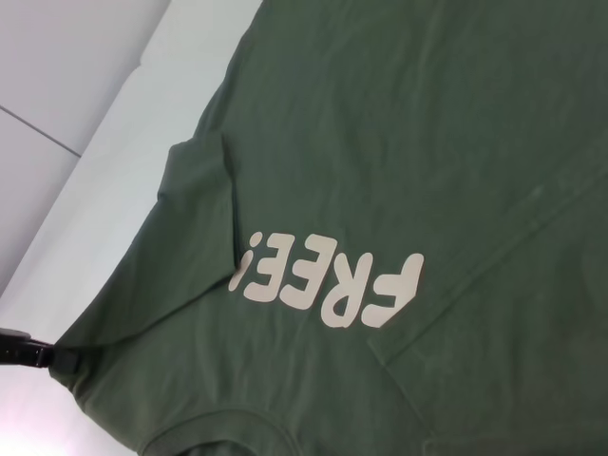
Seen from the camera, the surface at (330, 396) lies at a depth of 0.337 m.
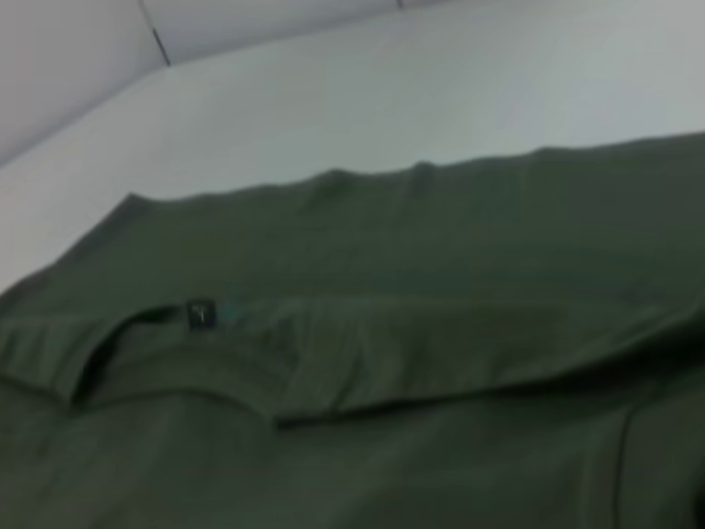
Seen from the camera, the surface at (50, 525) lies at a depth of 0.384 m.
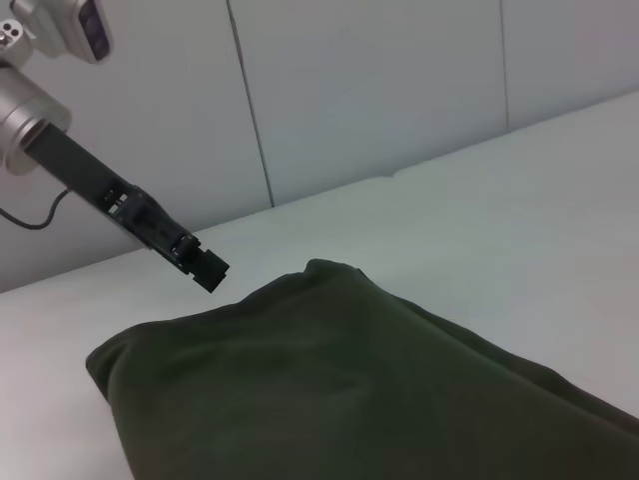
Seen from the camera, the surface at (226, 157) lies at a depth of 0.745 m.
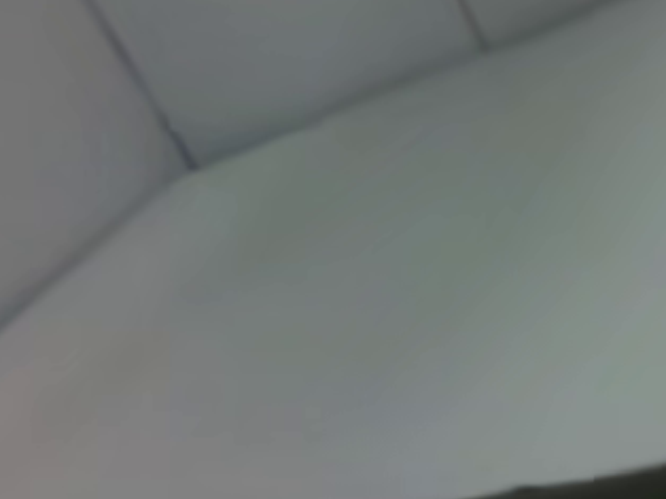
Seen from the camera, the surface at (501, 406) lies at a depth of 0.517 m.
